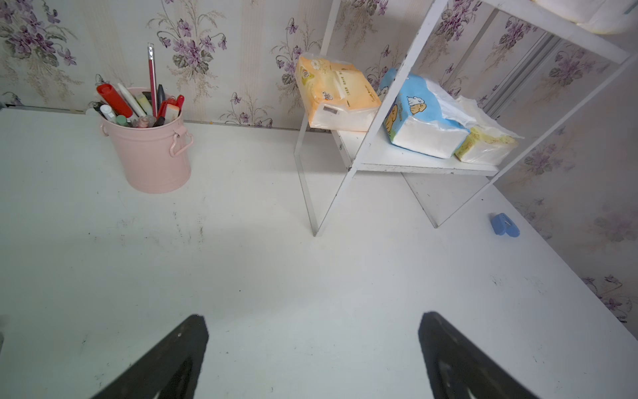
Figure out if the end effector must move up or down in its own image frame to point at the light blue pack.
up
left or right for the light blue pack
right
